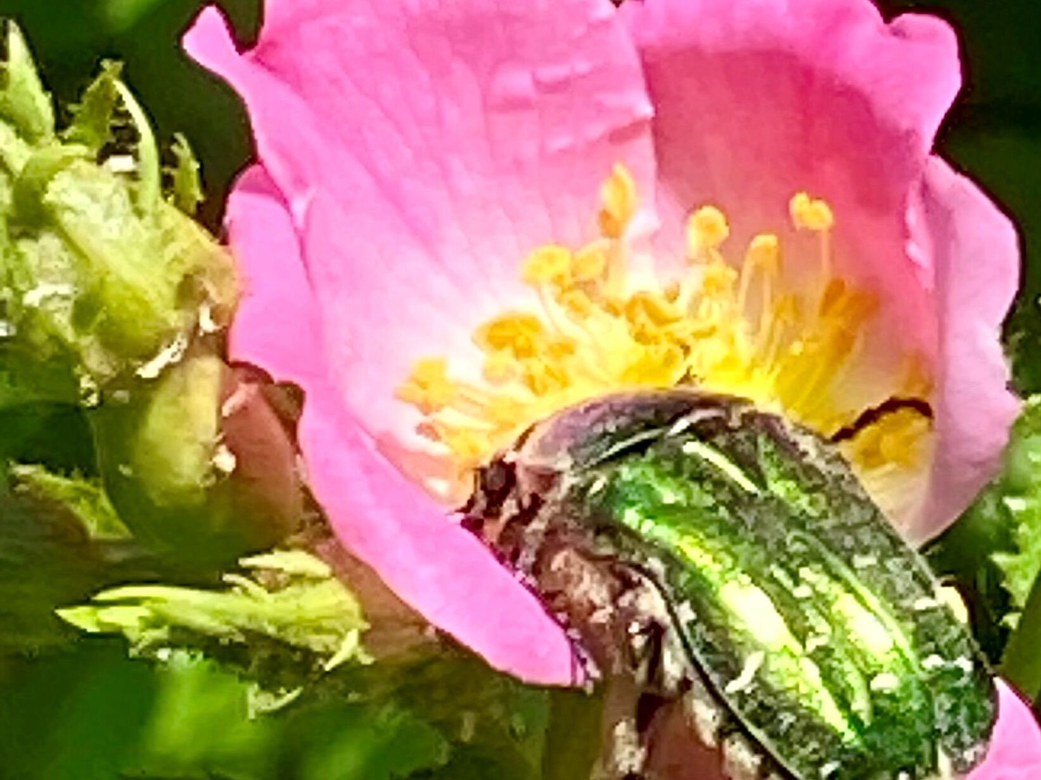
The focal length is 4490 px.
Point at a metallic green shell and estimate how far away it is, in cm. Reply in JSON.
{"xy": [773, 601], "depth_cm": 13.2}
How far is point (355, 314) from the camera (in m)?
0.143
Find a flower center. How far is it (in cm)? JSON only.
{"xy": [680, 344], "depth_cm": 15.3}
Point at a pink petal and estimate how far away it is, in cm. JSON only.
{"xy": [369, 476], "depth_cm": 12.8}
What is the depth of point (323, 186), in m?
0.139
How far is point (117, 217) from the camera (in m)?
0.128
